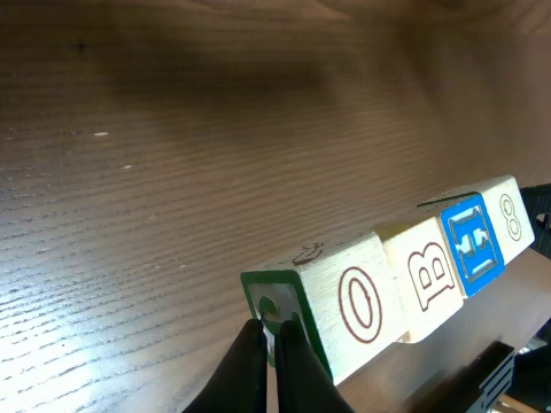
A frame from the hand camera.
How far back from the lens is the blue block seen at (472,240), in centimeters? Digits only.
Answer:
12.6
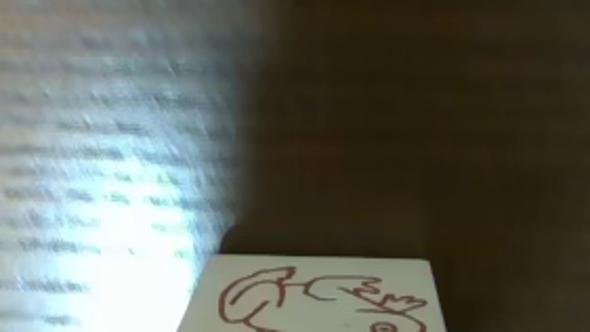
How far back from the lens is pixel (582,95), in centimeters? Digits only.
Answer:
8.6
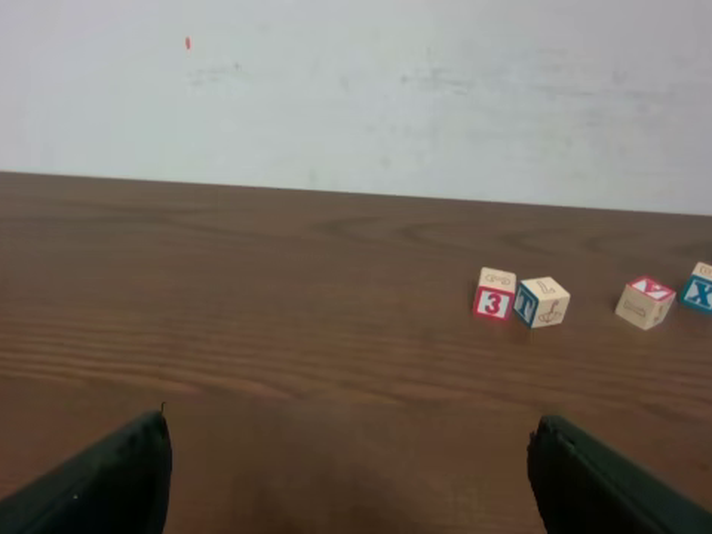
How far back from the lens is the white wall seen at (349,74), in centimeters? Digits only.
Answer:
53.7
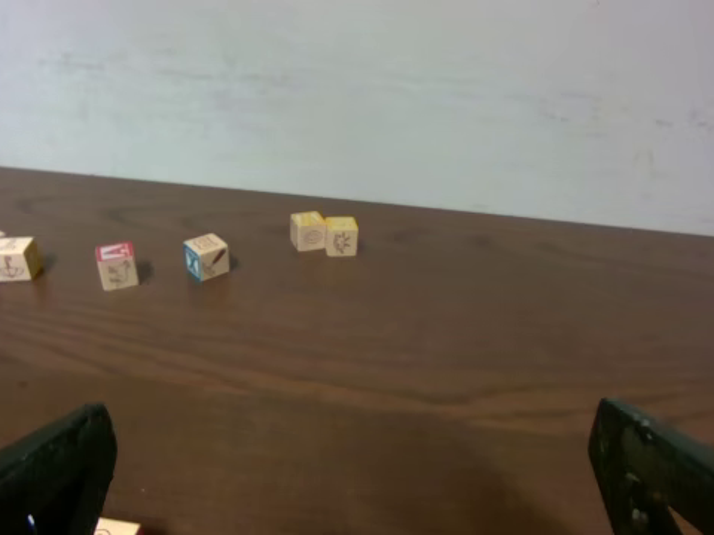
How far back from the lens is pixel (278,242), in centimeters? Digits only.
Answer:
50.0
